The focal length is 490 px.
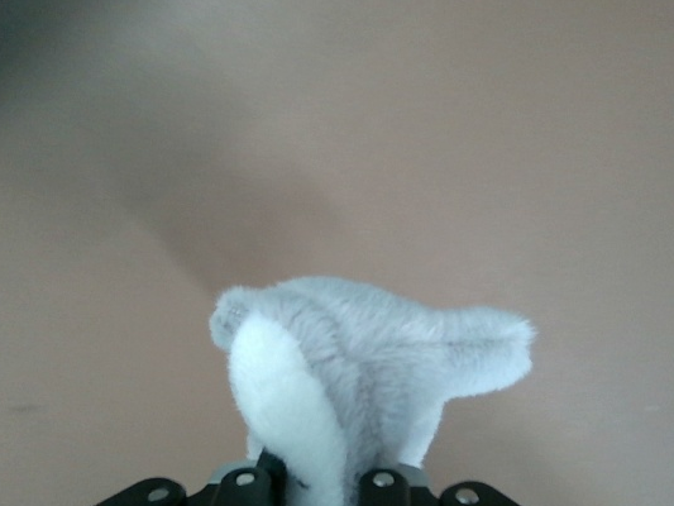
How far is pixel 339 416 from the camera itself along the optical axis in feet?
0.400

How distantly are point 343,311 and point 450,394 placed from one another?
3.9cm

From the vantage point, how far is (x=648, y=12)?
344 mm

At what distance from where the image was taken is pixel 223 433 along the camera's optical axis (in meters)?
0.379

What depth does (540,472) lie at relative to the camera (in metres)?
0.378

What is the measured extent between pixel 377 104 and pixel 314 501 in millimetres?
288

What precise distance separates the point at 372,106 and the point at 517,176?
117mm

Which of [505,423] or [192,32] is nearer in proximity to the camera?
[192,32]

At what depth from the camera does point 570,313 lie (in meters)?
0.366

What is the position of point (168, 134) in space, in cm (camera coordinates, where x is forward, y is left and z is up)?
(35.7, 11.9, 8.4)

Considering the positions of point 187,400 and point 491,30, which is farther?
point 187,400

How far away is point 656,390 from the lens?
37.1cm

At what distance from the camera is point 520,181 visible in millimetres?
357

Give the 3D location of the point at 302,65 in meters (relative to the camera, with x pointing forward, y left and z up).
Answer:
(0.351, 0.024, 0.132)

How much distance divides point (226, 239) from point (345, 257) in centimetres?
8.8

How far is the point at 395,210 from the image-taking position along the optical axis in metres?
0.360

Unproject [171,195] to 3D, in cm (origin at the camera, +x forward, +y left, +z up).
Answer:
(36.1, 12.0, 4.1)

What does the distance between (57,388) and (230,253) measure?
17.1 cm

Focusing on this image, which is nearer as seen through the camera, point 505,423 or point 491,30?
point 491,30

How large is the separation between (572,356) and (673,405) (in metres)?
0.095

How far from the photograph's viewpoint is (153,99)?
0.355 meters
